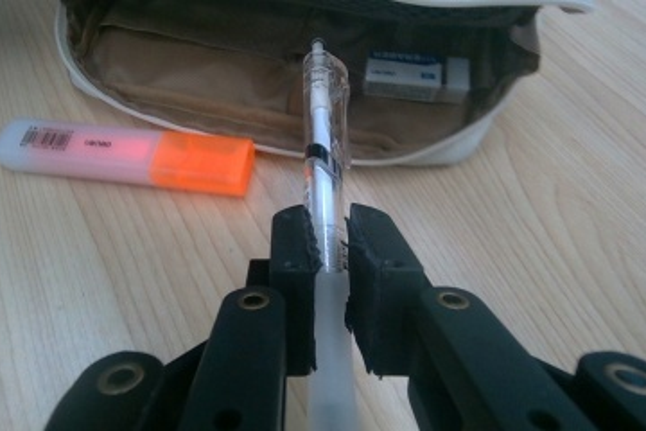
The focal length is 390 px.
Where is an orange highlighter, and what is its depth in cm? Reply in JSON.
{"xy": [192, 162], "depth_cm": 15.9}
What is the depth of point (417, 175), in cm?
16.6
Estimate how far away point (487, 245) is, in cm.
15.1
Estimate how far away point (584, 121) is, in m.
0.171
